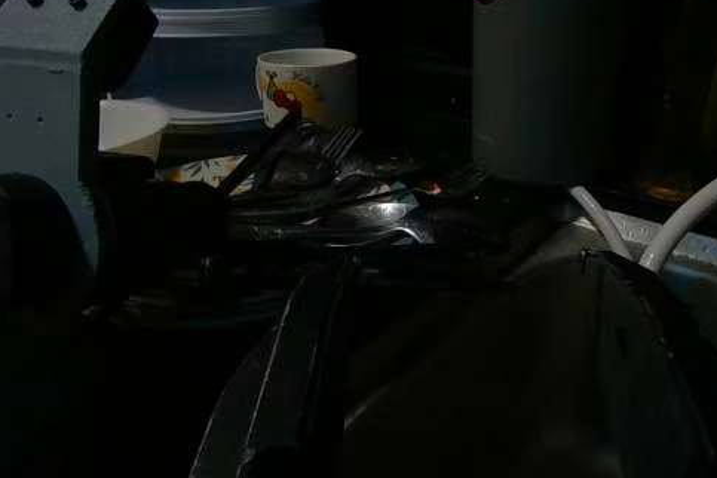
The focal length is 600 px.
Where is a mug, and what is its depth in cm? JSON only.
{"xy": [315, 80], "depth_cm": 49.5}
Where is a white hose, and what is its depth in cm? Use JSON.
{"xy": [714, 193], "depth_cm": 30.2}
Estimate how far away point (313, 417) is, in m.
0.070
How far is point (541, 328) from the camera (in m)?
0.429
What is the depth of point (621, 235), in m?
0.444
